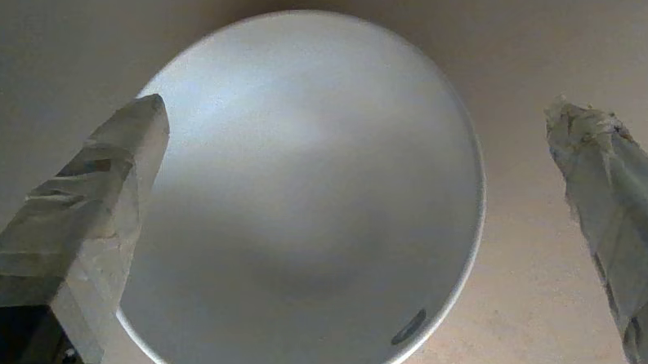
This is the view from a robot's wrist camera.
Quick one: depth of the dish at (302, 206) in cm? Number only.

20.4

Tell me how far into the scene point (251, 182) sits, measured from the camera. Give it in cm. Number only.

20.6

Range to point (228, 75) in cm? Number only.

19.6

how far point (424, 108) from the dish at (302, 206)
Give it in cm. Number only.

6.3

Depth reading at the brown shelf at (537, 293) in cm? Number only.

19.3

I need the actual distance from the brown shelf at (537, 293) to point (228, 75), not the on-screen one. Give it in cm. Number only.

13.9

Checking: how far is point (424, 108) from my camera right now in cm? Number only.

17.0

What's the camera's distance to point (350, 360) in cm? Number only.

14.7

